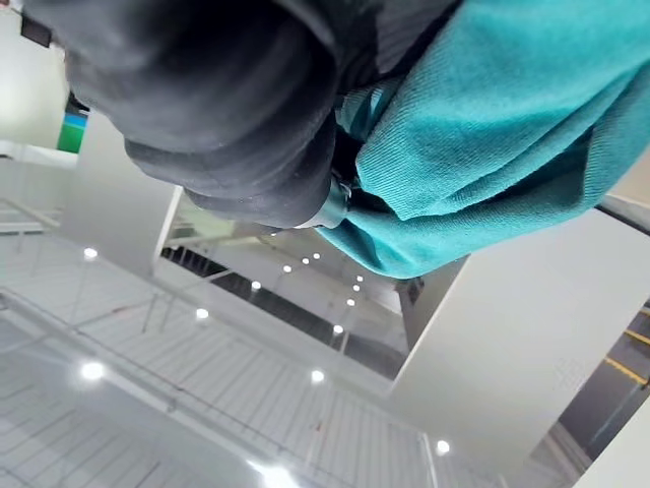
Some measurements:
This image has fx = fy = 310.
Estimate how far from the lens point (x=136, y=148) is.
It's roughly 68 millimetres from the lens.
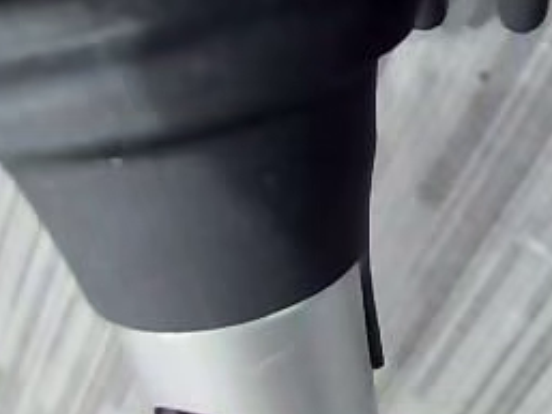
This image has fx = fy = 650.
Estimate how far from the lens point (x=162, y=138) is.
It's roughly 56 millimetres from the lens.
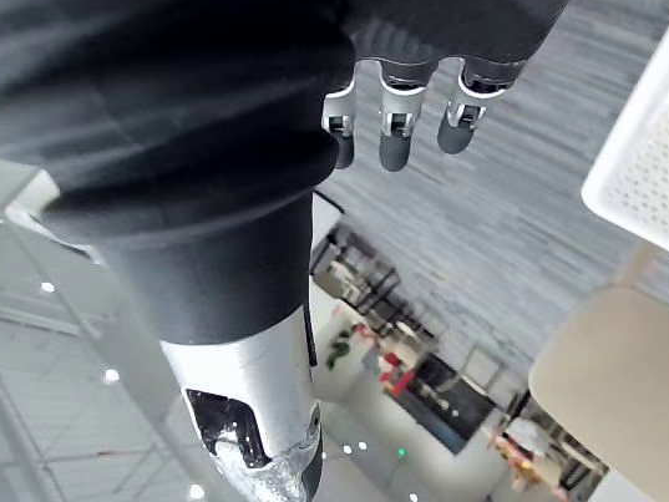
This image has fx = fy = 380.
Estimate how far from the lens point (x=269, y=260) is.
It's roughly 70 millimetres from the lens.
